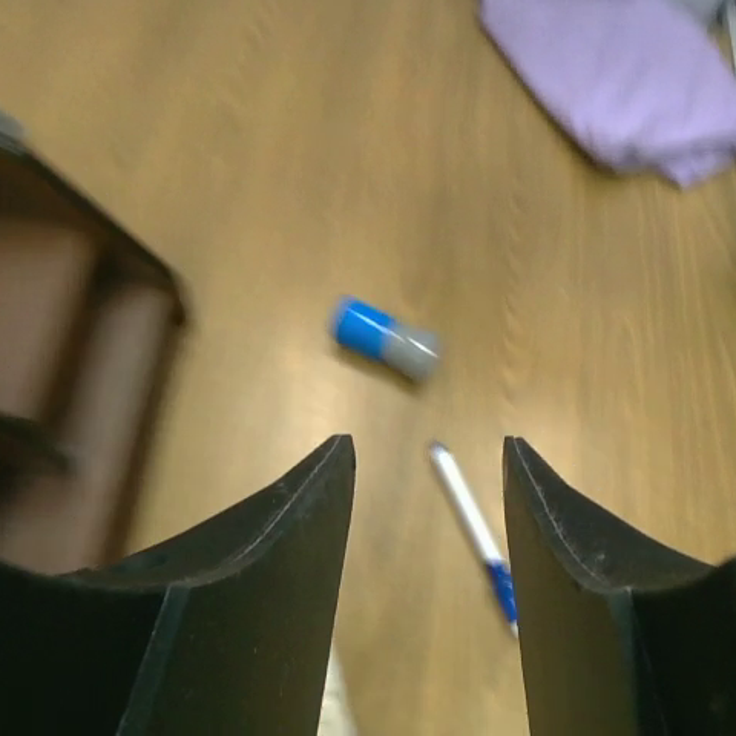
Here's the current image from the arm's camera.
What gripper opening do I need for the blue cap located at (362, 328)? Give it in inches.
1.2
distance from camera to the blue cap located at (362, 328)? Give it in inches.
12.8
depth from camera for the marker located at (446, 471)
Give it in inches.
12.9
